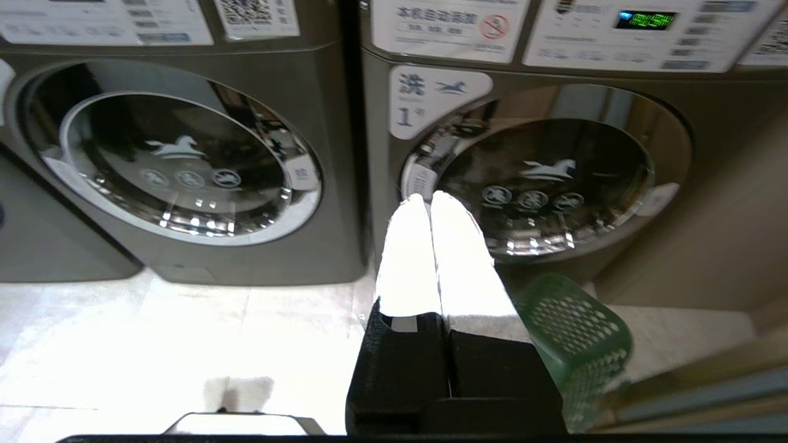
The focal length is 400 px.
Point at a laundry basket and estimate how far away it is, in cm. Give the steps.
Location: (581, 337)
Opposite edges: (552, 274), (604, 392)
Apparent size = √((604 - 552)² + (392 - 274)²) = 129 px
True size ≈ 32.1 cm
Distance from the camera = focal length × true size / apparent size = 400 × 32.1 / 129 = 99.5 cm
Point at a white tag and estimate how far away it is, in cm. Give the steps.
Location: (466, 29)
Opposite edges: (372, 31), (520, 31)
Apparent size = 520 - 372 = 148 px
True size ≈ 19.2 cm
Distance from the camera = focal length × true size / apparent size = 400 × 19.2 / 148 = 51.9 cm
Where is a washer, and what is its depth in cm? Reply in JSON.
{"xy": [559, 108], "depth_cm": 61.4}
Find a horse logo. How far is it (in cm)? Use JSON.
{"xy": [554, 173], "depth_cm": 75.0}
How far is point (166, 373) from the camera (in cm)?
112.6
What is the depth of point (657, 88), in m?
0.572
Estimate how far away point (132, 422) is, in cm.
105.7
